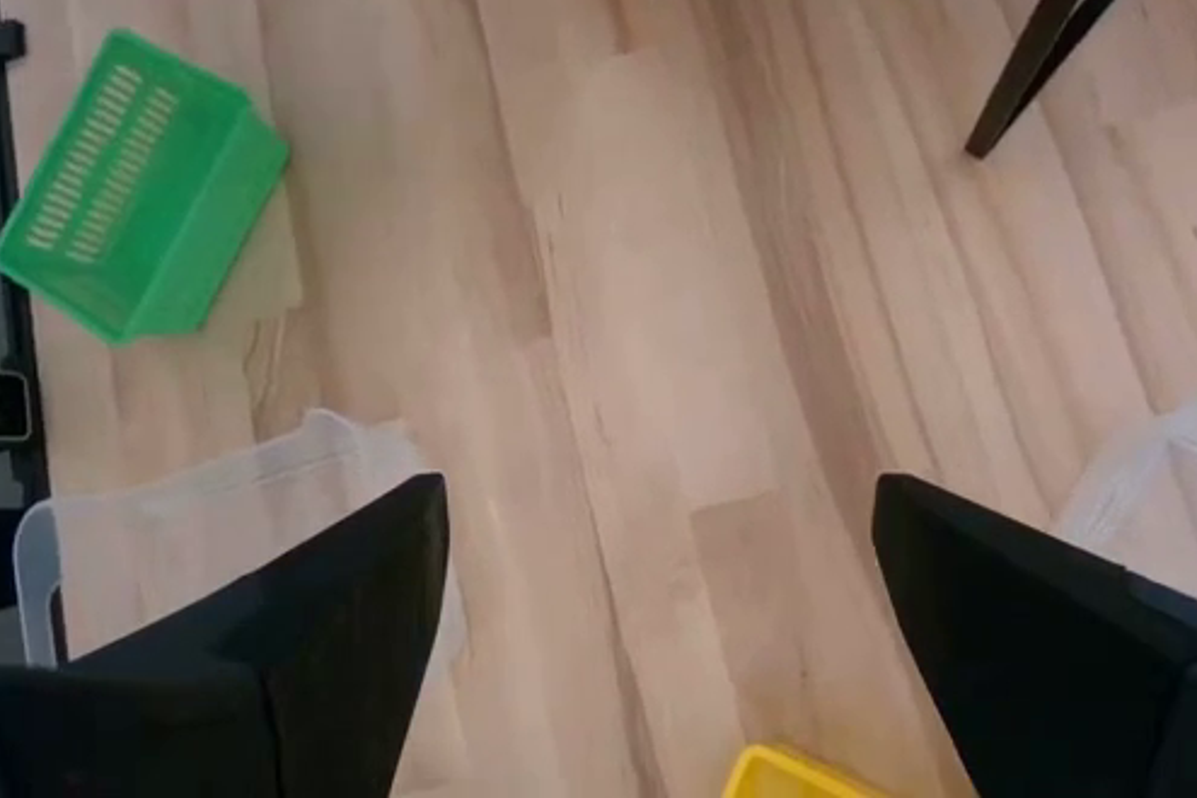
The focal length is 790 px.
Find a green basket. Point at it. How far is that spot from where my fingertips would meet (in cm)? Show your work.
Where the fingertips would meet: pixel (672, 502), depth ≈ 10.9 cm
Green basket: pixel (134, 216), depth ≈ 48.3 cm
Forward = object depth - fingertip depth = 48.3 - 10.9 = 37.4 cm
Right of the fingertips ≈ -29.8 cm
Down from the fingertips ≈ -11.3 cm
Total distance = √(forward² + right² + down²) = √(37.4² + (-29.8)² + (-11.3)²) = 49.1 cm
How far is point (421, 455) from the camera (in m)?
0.420
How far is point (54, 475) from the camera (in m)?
0.479
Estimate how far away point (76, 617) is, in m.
0.461
